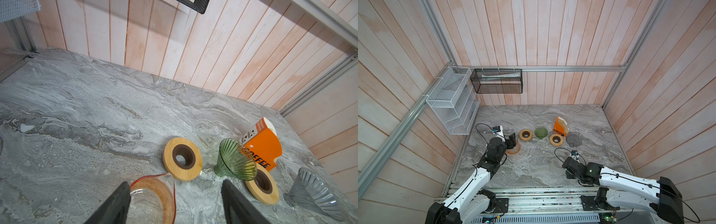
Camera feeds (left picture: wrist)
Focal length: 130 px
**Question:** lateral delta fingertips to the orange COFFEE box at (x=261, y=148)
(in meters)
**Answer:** right by 0.261 metres

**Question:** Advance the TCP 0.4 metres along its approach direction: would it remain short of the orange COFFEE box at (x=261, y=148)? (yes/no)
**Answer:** no

